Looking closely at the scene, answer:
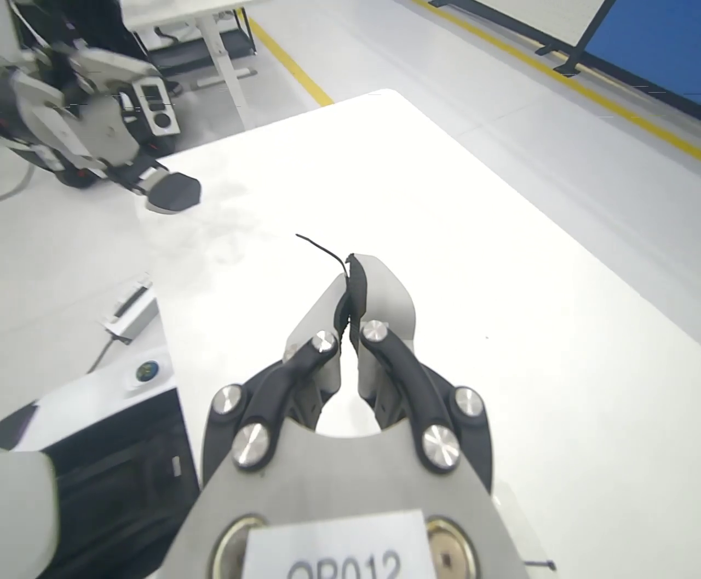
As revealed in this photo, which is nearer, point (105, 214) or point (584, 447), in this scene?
point (584, 447)

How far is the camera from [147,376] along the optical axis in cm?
57.7

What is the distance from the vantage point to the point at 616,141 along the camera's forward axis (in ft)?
4.46

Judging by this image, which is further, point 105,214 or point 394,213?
point 105,214

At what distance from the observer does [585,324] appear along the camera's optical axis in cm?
31.7

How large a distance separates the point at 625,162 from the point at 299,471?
2.01 meters

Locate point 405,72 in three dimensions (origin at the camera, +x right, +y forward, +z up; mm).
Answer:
(357, 1689, 1413)

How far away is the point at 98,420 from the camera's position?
0.54m

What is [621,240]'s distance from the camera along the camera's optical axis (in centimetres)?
111.3

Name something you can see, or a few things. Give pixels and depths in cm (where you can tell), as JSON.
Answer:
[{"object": "table", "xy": [493, 219], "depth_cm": 39.2}, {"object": "zip tie", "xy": [319, 247]}]

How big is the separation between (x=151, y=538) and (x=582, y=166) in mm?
2133

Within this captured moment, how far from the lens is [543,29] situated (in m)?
1.68

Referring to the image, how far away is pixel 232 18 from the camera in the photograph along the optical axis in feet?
6.52

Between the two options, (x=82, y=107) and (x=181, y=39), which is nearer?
(x=82, y=107)

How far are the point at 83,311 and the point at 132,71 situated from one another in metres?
1.36

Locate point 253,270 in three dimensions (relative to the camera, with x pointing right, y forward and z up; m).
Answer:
(-0.145, 0.357, 0.011)

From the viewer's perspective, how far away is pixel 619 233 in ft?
3.69

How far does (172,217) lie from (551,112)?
6.660ft
